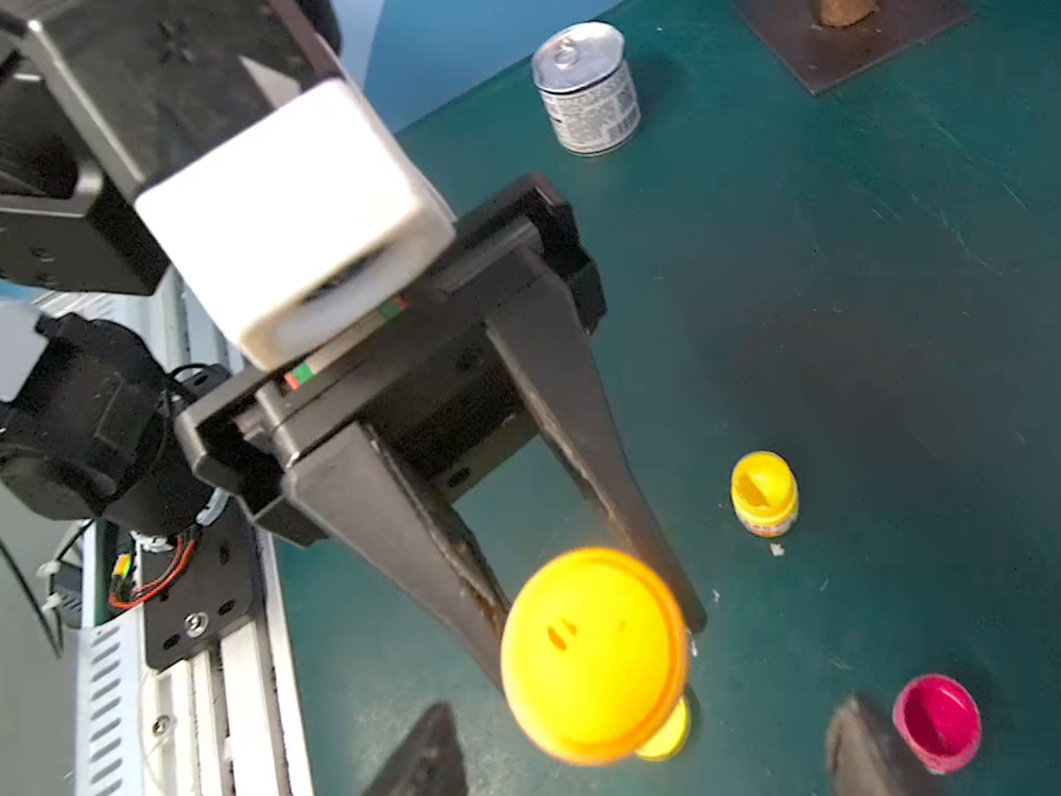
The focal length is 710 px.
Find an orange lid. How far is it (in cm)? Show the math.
Pixel: (593, 652)
Edge pixels: (501, 657), (691, 657)
Apparent span = 691 - 501 = 190 px
Actual span ≈ 3.4 cm
Depth = focal length · actual span / apparent span = 710 · 3.4 / 190 = 12.7 cm
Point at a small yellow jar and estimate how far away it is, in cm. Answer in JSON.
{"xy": [765, 495], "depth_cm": 36.6}
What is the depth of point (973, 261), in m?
0.446
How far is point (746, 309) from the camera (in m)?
0.469
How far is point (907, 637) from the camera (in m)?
0.343
